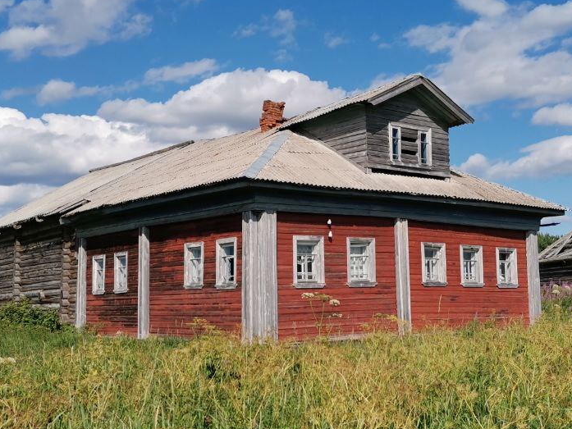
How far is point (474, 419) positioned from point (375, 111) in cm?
1469

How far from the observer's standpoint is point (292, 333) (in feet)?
51.6

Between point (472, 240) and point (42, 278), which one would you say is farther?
point (42, 278)

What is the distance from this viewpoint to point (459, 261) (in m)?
19.4

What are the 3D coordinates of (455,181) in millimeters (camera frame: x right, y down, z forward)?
(5088, -981, 20368)

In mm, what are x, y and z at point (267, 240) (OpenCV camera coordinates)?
(-394, 598, 15586)

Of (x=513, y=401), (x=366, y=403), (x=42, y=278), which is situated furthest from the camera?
(x=42, y=278)

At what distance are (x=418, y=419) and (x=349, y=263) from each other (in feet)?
39.9

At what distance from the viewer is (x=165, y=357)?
6980mm

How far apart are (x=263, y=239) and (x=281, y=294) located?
1.32 m

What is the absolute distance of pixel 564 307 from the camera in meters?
22.5

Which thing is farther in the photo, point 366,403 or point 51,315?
point 51,315

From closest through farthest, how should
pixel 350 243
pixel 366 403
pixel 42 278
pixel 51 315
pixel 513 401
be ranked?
pixel 366 403 → pixel 513 401 → pixel 350 243 → pixel 51 315 → pixel 42 278

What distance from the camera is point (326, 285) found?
1650cm

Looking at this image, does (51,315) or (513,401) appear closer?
(513,401)

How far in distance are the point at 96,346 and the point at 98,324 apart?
569 inches

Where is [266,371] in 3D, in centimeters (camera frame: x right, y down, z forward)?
(-15, 126, 552)

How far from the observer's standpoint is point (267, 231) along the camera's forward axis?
51.2 ft

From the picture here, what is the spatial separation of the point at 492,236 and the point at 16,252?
1731 centimetres

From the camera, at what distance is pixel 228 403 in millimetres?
5025

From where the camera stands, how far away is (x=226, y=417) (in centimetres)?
474

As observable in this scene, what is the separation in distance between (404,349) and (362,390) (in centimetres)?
381

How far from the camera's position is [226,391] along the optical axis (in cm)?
538
